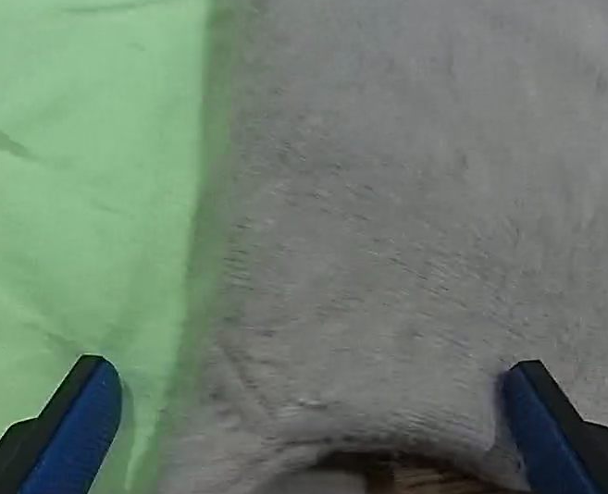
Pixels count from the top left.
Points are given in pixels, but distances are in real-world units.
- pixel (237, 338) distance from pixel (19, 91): 8.6 centimeters
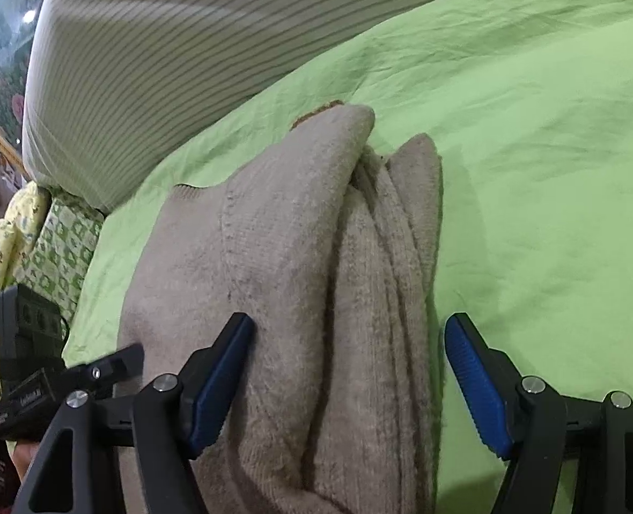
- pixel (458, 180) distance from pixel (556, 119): 5.2 centimeters
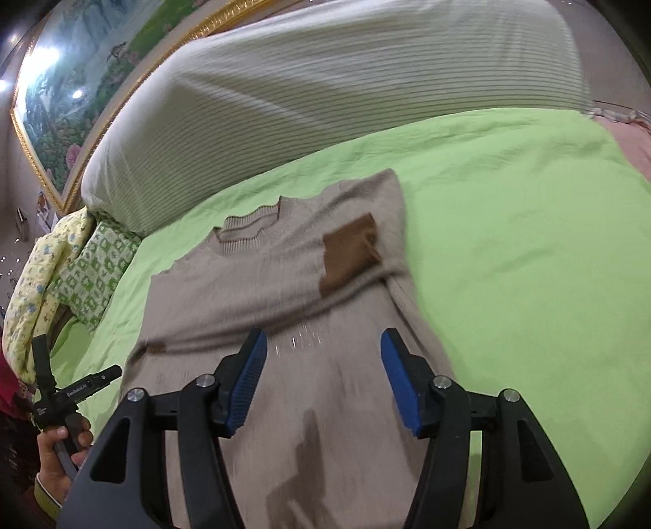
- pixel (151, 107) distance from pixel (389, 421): 61.1 centimeters
